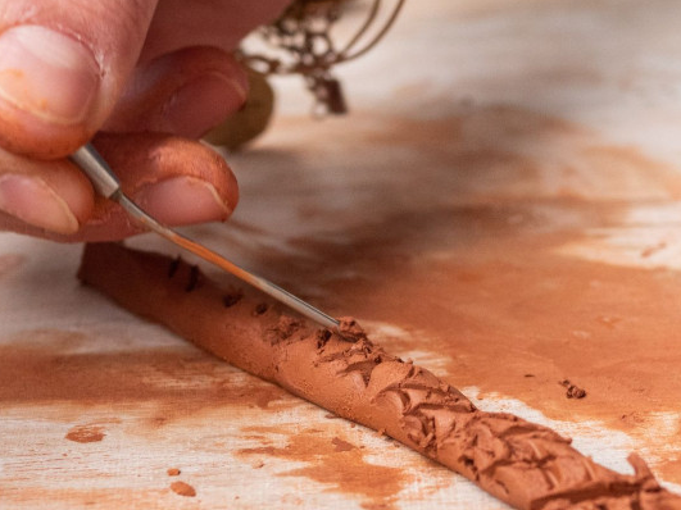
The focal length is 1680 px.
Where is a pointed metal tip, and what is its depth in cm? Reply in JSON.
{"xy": [225, 263], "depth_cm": 22.3}
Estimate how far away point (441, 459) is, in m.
0.199
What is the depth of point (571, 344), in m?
0.225
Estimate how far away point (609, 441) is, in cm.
20.3
